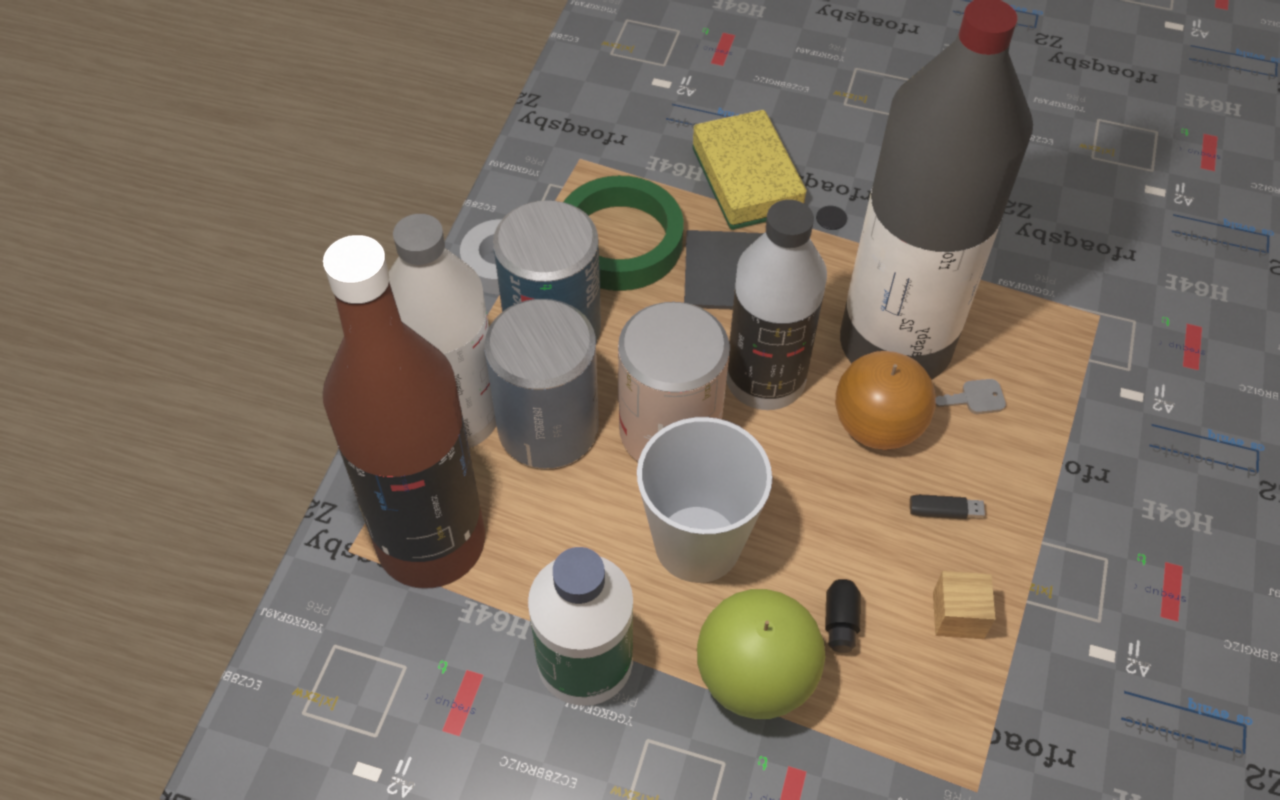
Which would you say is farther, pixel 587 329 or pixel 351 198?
pixel 351 198

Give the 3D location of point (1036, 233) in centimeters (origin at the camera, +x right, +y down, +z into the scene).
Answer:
(32.4, -13.6, 105.8)

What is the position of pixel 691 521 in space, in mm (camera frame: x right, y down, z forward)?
(36, 85, 903)

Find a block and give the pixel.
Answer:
[963,605]

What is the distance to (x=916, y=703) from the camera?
0.836 metres

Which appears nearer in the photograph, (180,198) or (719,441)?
(719,441)

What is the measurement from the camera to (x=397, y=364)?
2.297 ft

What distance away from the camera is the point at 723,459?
0.865 m

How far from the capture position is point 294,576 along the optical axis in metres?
0.883

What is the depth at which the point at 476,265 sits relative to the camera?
3.315 feet

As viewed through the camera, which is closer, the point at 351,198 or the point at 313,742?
the point at 313,742

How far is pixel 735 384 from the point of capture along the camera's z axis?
0.954 metres

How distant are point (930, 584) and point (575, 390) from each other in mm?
275

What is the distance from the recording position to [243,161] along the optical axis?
213.4cm

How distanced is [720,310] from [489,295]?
7.15 inches

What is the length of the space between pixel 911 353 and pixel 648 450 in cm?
22.9

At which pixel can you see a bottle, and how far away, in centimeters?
(582,627), 75.2 centimeters

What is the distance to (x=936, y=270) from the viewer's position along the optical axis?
0.860m

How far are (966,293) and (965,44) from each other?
0.202 metres
